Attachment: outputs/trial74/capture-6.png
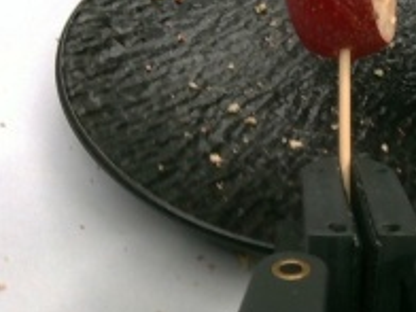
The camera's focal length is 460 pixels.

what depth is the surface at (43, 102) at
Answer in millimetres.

201 mm

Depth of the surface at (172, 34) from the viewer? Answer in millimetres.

215 mm

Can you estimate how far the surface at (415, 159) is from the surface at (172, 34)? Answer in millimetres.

119 mm

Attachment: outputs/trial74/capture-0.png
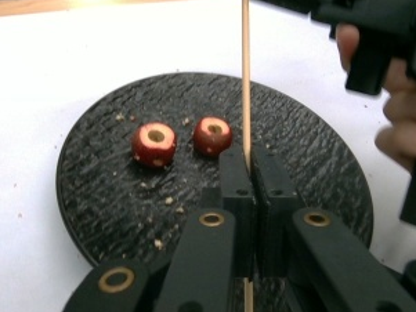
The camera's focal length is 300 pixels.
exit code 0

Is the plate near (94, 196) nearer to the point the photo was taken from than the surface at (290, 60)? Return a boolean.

true

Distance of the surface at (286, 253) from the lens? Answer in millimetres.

75 mm

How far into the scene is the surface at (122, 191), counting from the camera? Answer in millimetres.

186 mm

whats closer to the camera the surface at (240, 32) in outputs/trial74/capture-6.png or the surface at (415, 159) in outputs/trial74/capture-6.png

the surface at (415, 159) in outputs/trial74/capture-6.png

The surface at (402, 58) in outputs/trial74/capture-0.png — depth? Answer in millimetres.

152 mm

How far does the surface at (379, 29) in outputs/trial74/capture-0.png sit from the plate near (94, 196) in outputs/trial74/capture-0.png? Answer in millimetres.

172 mm

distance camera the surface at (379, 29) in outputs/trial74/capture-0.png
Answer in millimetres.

136 mm

